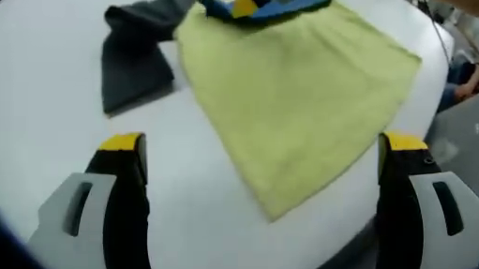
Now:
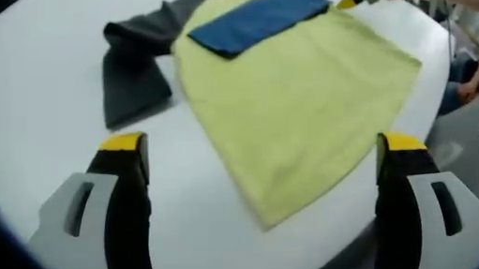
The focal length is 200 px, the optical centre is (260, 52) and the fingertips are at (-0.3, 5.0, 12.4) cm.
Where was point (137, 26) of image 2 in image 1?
[139, 11]
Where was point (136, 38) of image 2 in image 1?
[138, 23]
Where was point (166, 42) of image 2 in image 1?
[169, 28]
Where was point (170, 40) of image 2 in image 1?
[172, 26]
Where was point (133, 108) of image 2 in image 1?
[133, 93]
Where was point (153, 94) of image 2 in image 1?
[154, 78]
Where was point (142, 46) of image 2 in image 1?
[145, 31]
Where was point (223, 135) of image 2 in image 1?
[226, 121]
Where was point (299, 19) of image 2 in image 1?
[302, 10]
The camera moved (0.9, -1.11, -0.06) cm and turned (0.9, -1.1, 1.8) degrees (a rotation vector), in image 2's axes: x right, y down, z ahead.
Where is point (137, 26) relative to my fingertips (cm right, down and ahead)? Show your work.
Same point in image 1: (139, 11)
Lens distortion: too large to triangulate
Estimated depth ≈ 24.2 cm
Right of the camera ≈ -17.5 cm
Down from the camera ≈ -3.6 cm
From the fingertips = (right, down, depth) - fingertips = (-17.5, -3.6, 24.2) - (-0.3, 5.0, 12.4) = (-17.2, -8.6, 11.8) cm
Between the fingers? no
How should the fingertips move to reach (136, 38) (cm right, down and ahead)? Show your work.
Same point in image 1: (138, 23)
Lens distortion: too large to triangulate
Estimated depth ≈ 22.3 cm
Right of the camera ≈ -16.2 cm
Down from the camera ≈ -1.7 cm
From the fingertips = (right, down, depth) - fingertips = (-16.2, -1.7, 22.3) - (-0.3, 5.0, 12.4) = (-15.9, -6.7, 9.9) cm
Between the fingers? no
